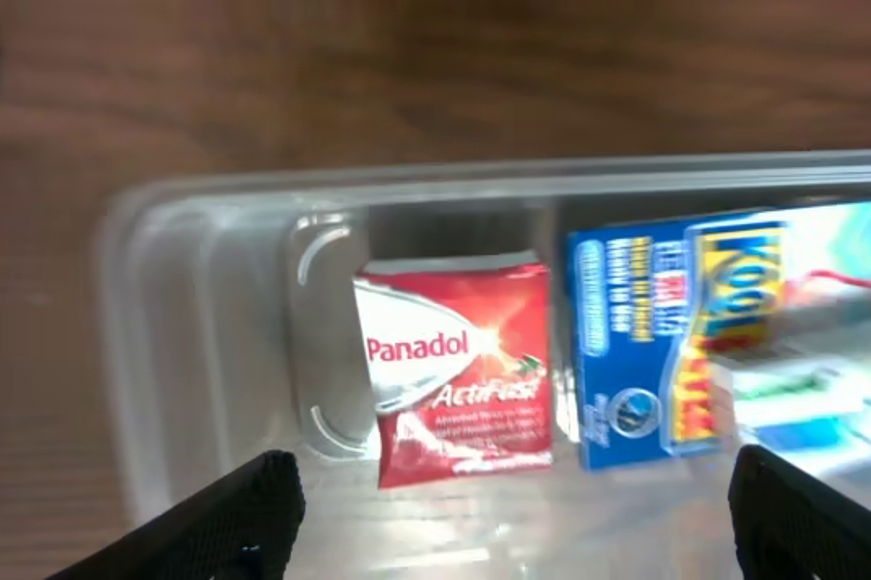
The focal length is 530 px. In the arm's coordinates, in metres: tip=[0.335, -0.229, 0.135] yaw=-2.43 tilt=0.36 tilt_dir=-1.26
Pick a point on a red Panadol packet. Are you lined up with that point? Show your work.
Red Panadol packet: at (459, 369)
Where the gripper would land: (460, 345)
Gap right in the image ≈ -0.001 m
Gap up in the image ≈ -0.009 m
Image right, in the arm's axes = (cos(yaw), sin(yaw)) = (cos(-2.43), sin(-2.43)) = (-0.757, -0.653)
Image up, in the arm's axes = (-sin(yaw), cos(yaw)) = (0.653, -0.757)
Move = gap right * image right + gap up * image up = -0.001 * (-0.757, -0.653) + (-0.009) * (0.653, -0.757) = (-0.005, 0.007) m
Target = tip + move = (0.335, -0.229) + (-0.005, 0.007) = (0.330, -0.222) m
Length of the move = sqrt((-0.005)^2 + 0.007^2) = 0.009 m
Lined up (within 0.02 m)? 0.009 < 0.02, so yes
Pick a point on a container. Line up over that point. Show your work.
Container: at (142, 239)
Where the gripper would land: (460, 345)
Gap right in the image ≈ -0.128 m
Gap up in the image ≈ 0.037 m
Image right, in the arm's axes = (cos(yaw), sin(yaw)) = (cos(-2.43), sin(-2.43)) = (-0.757, -0.653)
Image up, in the arm's axes = (-sin(yaw), cos(yaw)) = (0.653, -0.757)
Move = gap right * image right + gap up * image up = -0.128 * (-0.757, -0.653) + 0.037 * (0.653, -0.757) = (0.121, 0.056) m
Target = tip + move = (0.335, -0.229) + (0.121, 0.056) = (0.456, -0.173) m
Length of the move = sqrt(0.121^2 + 0.056^2) = 0.133 m
Lined up before the move (within 0.02 m)? 0.133 >= 0.02, so no
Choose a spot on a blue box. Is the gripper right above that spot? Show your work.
Blue box: at (645, 346)
Where the gripper would land: (460, 345)
Gap right in the image ≈ 0.074 m
Gap up in the image ≈ -0.003 m
Image right, in the arm's axes = (cos(yaw), sin(yaw)) = (cos(-2.43), sin(-2.43)) = (-0.757, -0.653)
Image up, in the arm's axes = (-sin(yaw), cos(yaw)) = (0.653, -0.757)
Move = gap right * image right + gap up * image up = 0.074 * (-0.757, -0.653) + (-0.003) * (0.653, -0.757) = (-0.058, -0.046) m
Target = tip + move = (0.335, -0.229) + (-0.058, -0.046) = (0.277, -0.275) m
Length of the move = sqrt((-0.058)^2 + (-0.046)^2) = 0.074 m
Lined up (within 0.02 m)? 0.074 >= 0.02, so no
